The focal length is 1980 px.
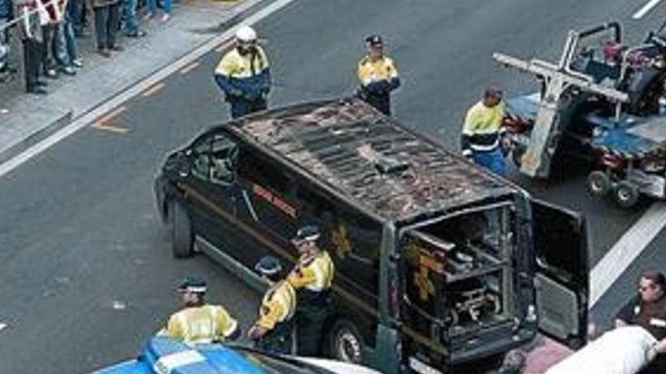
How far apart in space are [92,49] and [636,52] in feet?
26.8

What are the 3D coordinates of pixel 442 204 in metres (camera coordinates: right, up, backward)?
(0.93, -0.15, -16.98)

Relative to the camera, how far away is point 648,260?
20248 mm

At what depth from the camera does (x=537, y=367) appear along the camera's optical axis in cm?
1779

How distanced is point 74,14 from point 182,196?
7319 mm

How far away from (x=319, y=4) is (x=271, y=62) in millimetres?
2516

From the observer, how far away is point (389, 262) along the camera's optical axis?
55.1 feet

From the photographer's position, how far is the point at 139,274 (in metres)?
20.1

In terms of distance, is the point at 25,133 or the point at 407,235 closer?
the point at 407,235

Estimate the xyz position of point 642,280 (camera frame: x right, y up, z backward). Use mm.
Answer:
(2553, -773, -16419)

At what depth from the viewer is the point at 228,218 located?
19309mm

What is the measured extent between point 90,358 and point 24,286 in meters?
1.92

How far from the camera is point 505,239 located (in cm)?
1714

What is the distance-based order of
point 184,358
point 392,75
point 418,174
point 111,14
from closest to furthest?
1. point 184,358
2. point 418,174
3. point 392,75
4. point 111,14

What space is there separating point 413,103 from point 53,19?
15.3ft

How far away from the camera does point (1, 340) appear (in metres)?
18.9

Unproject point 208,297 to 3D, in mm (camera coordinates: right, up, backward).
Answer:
(-1226, -1081, -19428)

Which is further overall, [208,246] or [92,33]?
[92,33]

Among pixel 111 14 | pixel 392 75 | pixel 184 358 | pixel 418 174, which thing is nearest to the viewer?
pixel 184 358

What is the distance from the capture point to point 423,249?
54.8 feet

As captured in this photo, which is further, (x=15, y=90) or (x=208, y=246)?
(x=15, y=90)

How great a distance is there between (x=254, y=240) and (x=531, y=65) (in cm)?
406

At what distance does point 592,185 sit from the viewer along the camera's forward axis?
2133 centimetres
